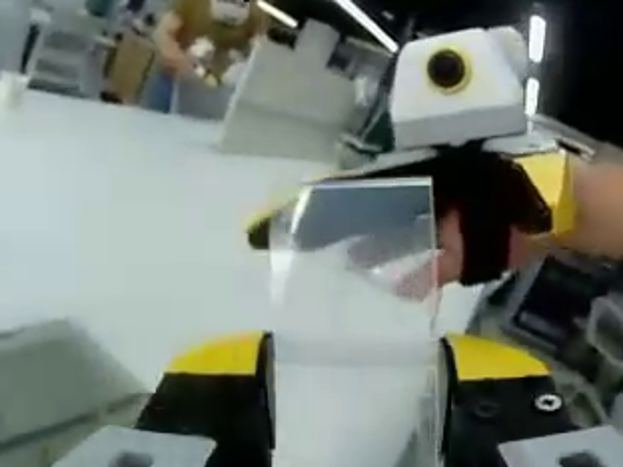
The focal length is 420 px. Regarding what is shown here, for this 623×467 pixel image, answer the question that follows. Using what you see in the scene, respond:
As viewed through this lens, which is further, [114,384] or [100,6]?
[100,6]

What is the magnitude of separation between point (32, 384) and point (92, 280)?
20.5cm

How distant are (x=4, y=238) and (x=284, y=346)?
48.9 cm

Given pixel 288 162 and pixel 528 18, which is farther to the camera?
pixel 528 18

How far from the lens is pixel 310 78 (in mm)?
1459

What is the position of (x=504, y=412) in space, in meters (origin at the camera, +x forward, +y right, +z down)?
(0.073, 0.037, 0.037)

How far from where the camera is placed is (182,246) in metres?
0.65

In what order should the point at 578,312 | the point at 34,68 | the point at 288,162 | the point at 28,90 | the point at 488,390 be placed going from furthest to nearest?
the point at 578,312
the point at 34,68
the point at 288,162
the point at 28,90
the point at 488,390

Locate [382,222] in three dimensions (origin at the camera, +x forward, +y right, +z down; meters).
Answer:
(0.119, 0.020, -0.003)

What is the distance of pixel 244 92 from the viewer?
3.990ft

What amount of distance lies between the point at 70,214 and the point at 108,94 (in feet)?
13.34

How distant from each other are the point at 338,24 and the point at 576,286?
4.43m

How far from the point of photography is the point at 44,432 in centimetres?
22.9

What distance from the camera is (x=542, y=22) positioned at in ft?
11.68

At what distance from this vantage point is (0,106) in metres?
0.72

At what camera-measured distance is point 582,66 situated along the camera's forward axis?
12.925 feet

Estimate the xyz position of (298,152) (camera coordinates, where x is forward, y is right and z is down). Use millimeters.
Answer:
(1665, -53, -320)

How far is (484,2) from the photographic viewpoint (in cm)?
378.0

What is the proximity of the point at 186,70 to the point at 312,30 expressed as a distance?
4.11 meters

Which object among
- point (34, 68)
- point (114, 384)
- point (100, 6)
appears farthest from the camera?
point (100, 6)

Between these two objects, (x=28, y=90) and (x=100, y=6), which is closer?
(x=28, y=90)

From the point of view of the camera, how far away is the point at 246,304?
23.24 inches

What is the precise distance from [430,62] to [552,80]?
558.8 centimetres
